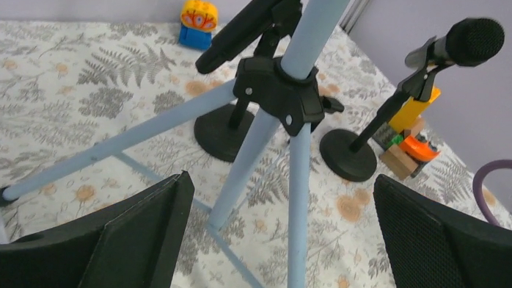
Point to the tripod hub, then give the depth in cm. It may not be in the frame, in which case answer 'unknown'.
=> (280, 90), 19.1 centimeters
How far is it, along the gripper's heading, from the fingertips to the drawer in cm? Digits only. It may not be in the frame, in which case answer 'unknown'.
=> unknown
